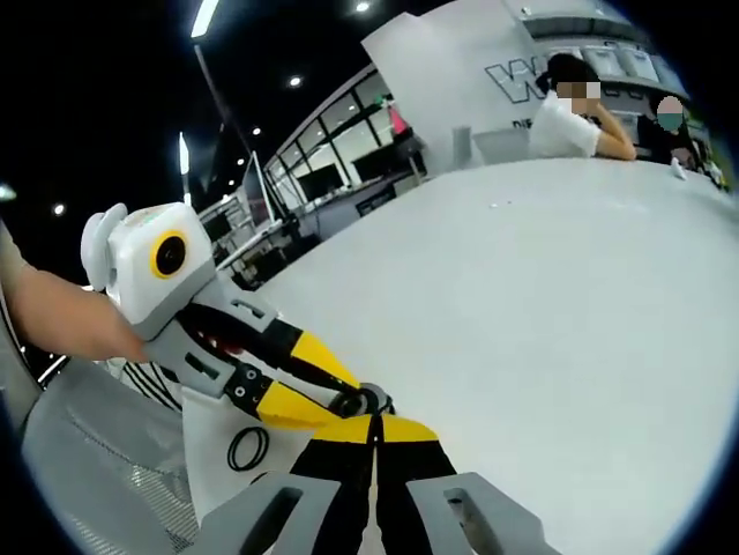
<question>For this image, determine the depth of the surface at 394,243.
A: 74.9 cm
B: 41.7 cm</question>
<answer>B: 41.7 cm</answer>
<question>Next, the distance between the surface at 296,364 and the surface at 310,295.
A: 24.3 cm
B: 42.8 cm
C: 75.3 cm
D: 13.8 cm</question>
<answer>A: 24.3 cm</answer>
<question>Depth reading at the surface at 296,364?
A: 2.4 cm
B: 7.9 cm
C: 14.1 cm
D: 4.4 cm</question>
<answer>C: 14.1 cm</answer>
